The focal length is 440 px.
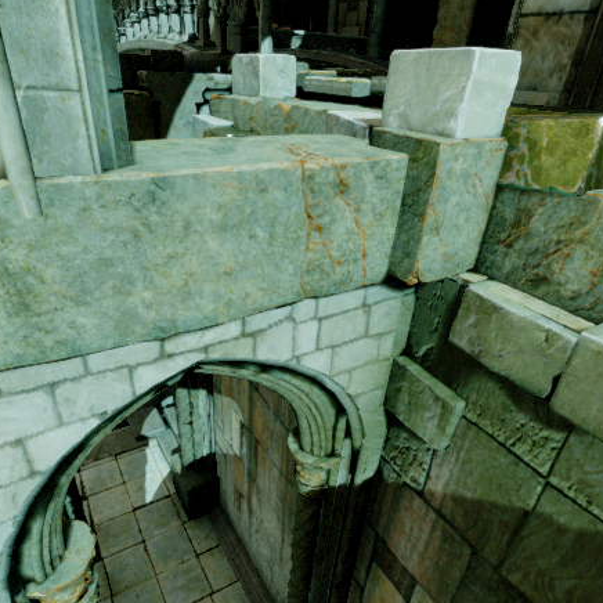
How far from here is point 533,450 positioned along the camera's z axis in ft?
8.58

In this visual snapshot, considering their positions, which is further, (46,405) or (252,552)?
(252,552)

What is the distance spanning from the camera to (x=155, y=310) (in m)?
2.02

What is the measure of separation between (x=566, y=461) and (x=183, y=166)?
98.5 inches

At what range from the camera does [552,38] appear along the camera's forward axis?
10.9 ft

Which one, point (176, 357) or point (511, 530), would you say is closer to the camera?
point (176, 357)

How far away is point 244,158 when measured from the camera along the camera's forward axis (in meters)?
2.14

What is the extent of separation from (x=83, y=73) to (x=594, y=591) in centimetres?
350

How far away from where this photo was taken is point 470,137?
2456 mm

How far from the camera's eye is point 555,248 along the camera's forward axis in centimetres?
248

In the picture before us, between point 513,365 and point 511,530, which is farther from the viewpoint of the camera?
point 511,530

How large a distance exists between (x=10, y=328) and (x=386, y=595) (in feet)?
14.0

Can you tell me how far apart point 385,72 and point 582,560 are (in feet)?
19.1

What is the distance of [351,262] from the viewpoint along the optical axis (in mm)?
2604

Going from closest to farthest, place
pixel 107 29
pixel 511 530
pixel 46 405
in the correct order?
pixel 107 29
pixel 46 405
pixel 511 530

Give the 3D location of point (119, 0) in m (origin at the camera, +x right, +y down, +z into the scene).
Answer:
(-4.51, -7.33, 11.31)

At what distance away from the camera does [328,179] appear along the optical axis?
2.28 metres

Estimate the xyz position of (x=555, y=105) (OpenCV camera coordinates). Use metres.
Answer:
(1.78, -1.36, 3.36)

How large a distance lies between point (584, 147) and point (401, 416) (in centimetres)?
205

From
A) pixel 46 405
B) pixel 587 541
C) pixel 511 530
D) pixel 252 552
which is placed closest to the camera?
pixel 46 405

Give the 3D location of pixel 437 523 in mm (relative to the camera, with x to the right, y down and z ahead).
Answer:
(1067, 1760, 3413)

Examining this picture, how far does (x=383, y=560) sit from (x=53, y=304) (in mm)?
3905

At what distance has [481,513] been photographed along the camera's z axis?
302 centimetres
